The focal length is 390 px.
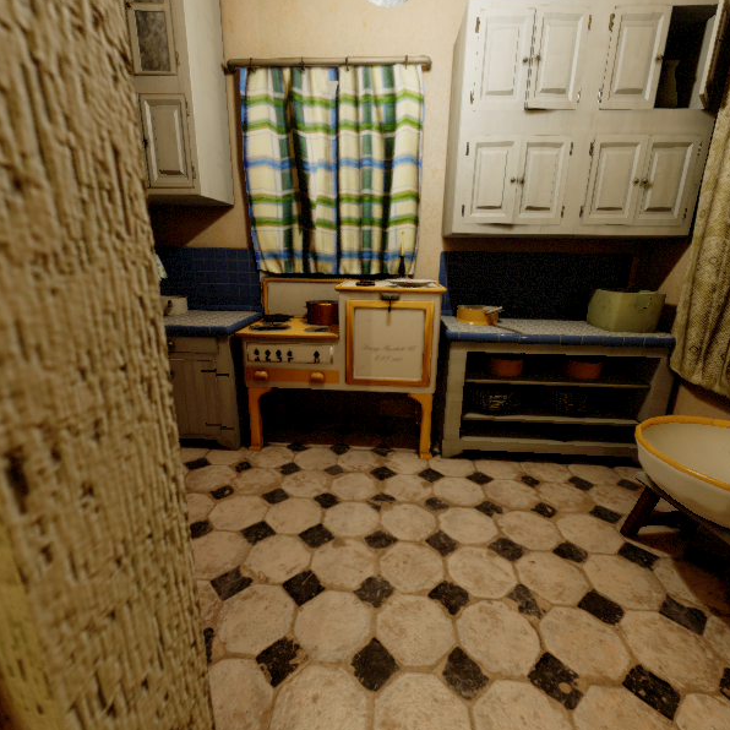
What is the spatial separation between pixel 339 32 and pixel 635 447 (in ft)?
10.2

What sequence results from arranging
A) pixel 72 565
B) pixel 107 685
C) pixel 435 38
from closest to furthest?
pixel 72 565
pixel 107 685
pixel 435 38

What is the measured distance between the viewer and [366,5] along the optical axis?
238cm

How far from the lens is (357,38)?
2424 millimetres

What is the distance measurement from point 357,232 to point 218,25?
1469 millimetres

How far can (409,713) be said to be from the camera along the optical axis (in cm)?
110

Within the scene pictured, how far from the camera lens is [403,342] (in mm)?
2272

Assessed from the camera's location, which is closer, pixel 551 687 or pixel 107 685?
pixel 107 685

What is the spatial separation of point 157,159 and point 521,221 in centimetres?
209

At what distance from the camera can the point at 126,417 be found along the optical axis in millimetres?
401

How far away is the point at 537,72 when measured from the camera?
1.99m

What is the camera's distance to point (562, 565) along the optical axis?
164cm

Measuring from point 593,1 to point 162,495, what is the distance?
9.08ft

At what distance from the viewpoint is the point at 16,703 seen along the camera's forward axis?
1.07 ft

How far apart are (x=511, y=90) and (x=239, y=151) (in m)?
1.72

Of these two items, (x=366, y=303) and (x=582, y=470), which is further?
(x=582, y=470)

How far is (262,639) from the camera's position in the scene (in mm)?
1302

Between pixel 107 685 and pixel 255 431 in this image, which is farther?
pixel 255 431

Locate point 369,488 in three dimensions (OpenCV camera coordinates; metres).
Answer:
(0.02, 0.68, 2.15)

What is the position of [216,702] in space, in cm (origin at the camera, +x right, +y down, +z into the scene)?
(-43, 97, 112)

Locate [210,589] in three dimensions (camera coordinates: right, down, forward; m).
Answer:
(-0.59, 0.86, 1.49)

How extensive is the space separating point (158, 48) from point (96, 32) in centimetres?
237

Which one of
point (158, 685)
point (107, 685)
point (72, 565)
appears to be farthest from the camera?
point (158, 685)
